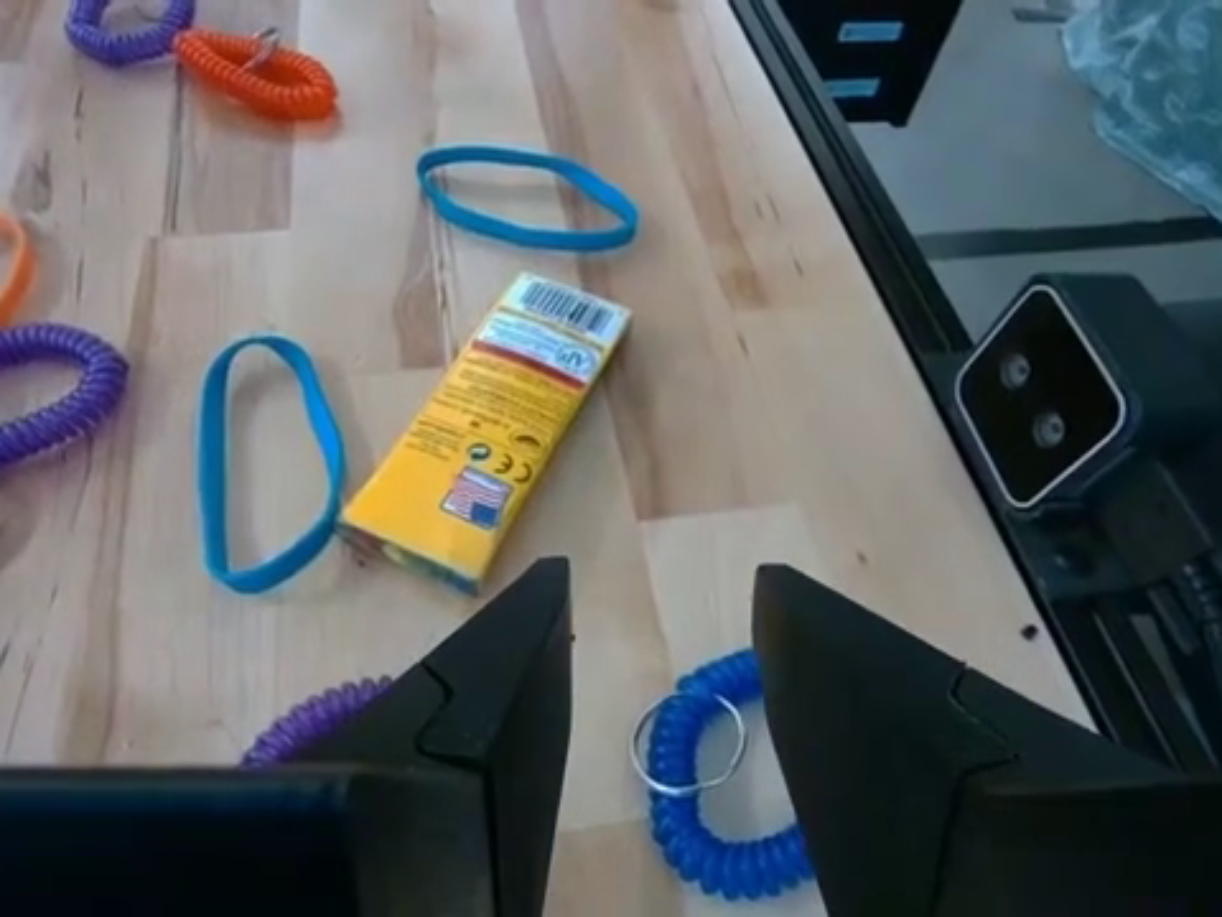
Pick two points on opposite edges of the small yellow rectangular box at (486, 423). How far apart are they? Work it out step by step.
Actual size ≈ 3.5 cm
Edges: (434, 394), (549, 459)
Size in pixels = √((549 − 434)² + (459 − 394)²) = 132 px
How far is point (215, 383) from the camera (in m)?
0.220
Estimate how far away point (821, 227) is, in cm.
27.9
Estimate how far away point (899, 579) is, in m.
0.206
